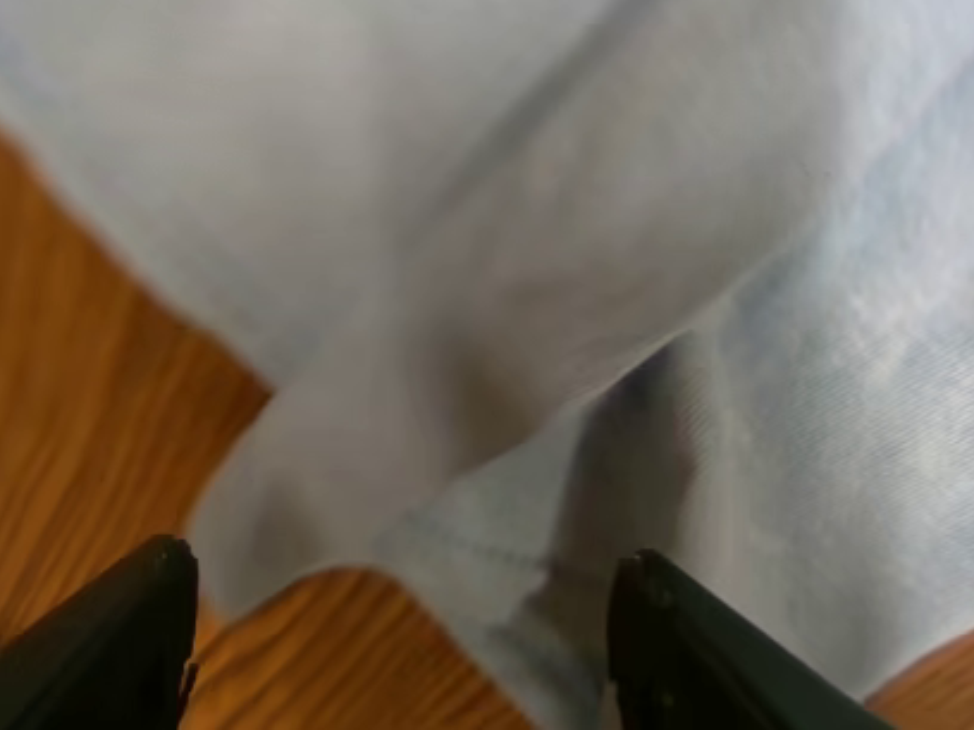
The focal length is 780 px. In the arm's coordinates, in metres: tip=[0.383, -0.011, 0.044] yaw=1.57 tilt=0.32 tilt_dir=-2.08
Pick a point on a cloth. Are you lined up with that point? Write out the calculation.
Cloth: at (636, 170)
Where the gripper would land: (469, 432)
Error right in the picture ≈ 0.023 m
Error up in the picture ≈ 0.046 m
Picture right, in the arm's axes = (cos(yaw), sin(yaw)) = (cos(1.57), sin(1.57)) = (0.001, 1.000)
Picture up, in the arm's axes = (-sin(yaw), cos(yaw)) = (-1.000, 0.001)
Move = error right × picture right + error up × picture up = 0.023 × (0.001, 1.000) + 0.046 × (-1.000, 0.001) = (-0.046, 0.023) m
Goal = tip + move = (0.383, -0.011) + (-0.046, 0.023) = (0.337, 0.012) m
Length of the move = √((-0.046)² + 0.023²) = 0.051 m
Lined up (within 0.02 m)? 0.051 ≥ 0.02, so no
